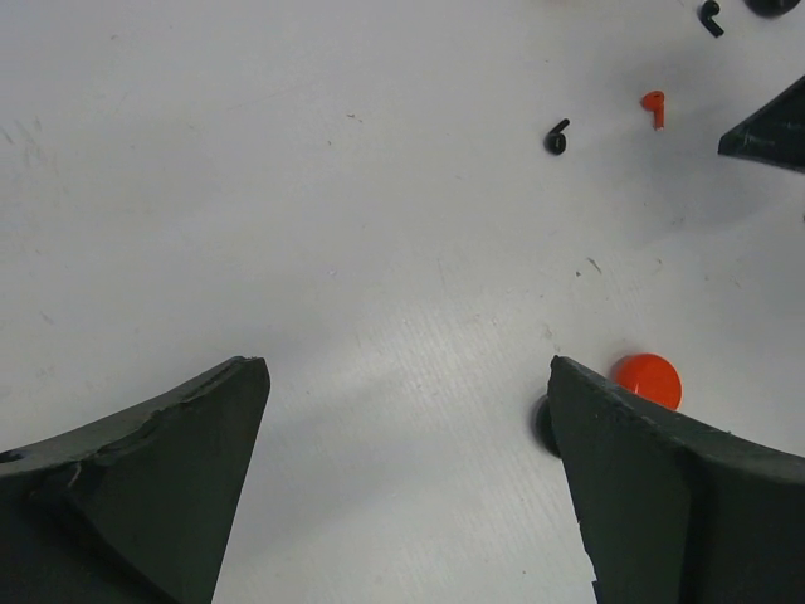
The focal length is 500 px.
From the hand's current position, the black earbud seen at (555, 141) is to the right.
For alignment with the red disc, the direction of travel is right.
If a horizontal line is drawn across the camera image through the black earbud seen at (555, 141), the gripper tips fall below it.
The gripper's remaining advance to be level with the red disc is 10.7 centimeters.
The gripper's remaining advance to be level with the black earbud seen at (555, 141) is 26.3 centimeters.
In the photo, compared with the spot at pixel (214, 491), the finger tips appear higher.
